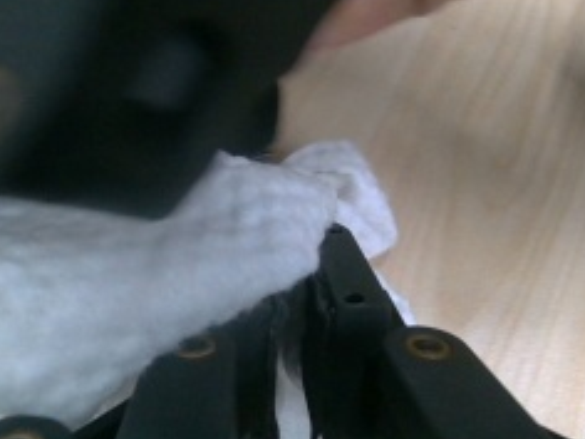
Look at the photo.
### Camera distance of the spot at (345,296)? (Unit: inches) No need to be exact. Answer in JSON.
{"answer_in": 3}

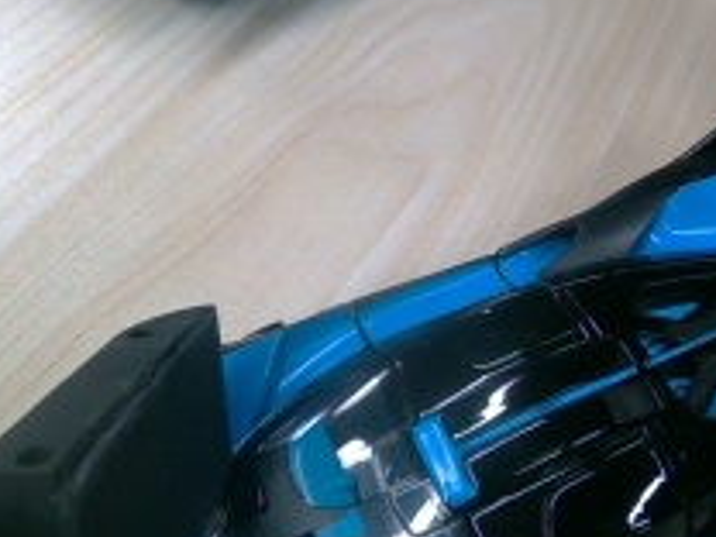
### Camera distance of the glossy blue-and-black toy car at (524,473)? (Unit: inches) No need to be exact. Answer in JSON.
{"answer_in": 4}

